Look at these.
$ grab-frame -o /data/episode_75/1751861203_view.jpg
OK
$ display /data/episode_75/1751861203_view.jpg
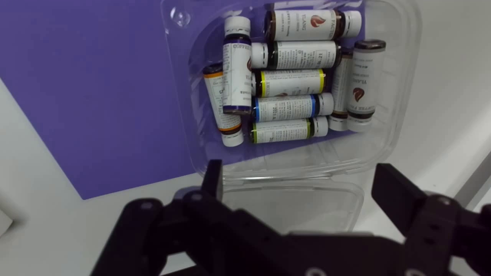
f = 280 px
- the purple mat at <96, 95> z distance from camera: 263 millimeters
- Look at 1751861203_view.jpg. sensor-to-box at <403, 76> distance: 257 millimeters
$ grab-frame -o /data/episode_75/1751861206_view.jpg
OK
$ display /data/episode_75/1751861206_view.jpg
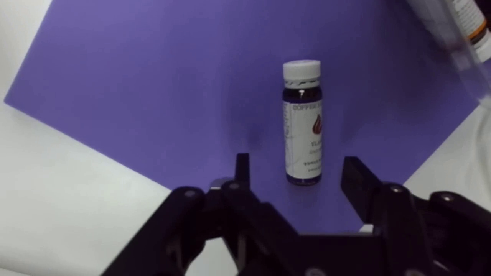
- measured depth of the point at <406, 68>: 188 millimeters
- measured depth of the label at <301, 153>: 181 millimeters
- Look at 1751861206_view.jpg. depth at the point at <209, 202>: 120 millimeters
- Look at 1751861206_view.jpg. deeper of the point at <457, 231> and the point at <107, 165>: the point at <107, 165>
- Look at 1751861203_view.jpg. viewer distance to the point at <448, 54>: 286 millimeters
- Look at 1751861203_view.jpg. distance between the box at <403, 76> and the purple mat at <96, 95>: 284 millimeters
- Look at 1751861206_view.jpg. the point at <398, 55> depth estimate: 184 millimeters
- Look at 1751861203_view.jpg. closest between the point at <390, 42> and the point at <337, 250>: the point at <337, 250>
